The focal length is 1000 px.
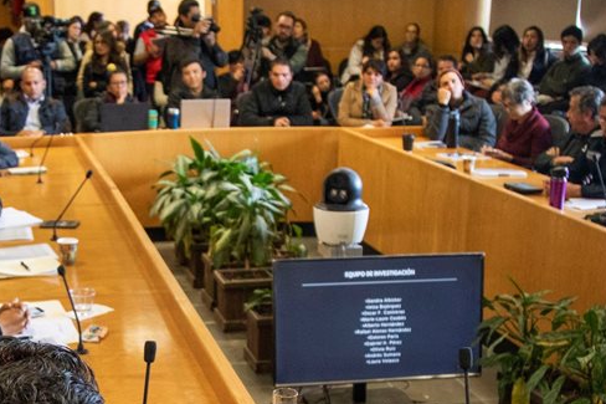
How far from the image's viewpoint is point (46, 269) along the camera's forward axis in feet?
11.5

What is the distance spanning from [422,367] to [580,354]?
875mm

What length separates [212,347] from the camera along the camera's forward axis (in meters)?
2.58

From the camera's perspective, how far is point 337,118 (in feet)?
25.8

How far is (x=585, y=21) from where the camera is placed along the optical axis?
34.2 ft

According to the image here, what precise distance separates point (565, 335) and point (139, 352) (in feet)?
5.49

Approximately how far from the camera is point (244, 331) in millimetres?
5096

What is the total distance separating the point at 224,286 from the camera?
16.7ft

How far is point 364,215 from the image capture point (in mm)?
4227

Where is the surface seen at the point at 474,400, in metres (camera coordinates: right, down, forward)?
(0.72, 0.84, 4.31)

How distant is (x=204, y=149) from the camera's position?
6349 mm

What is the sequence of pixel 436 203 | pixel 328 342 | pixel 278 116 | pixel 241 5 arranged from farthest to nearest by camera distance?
1. pixel 241 5
2. pixel 278 116
3. pixel 436 203
4. pixel 328 342

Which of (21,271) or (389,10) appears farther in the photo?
(389,10)

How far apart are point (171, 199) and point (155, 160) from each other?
3.34ft

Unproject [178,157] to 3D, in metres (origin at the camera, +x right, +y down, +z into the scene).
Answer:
(-0.82, -0.29, 6.53)

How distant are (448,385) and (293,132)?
3051 mm

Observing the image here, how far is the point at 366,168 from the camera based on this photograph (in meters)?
6.83

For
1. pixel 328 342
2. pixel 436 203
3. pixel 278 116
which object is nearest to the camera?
pixel 328 342

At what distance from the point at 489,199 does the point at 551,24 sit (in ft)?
20.9

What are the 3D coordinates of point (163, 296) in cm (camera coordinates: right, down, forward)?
(-45, 30, 318)

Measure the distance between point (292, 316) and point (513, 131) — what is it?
3.83 m

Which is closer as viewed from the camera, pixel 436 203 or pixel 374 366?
pixel 374 366

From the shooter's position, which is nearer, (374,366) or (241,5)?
(374,366)
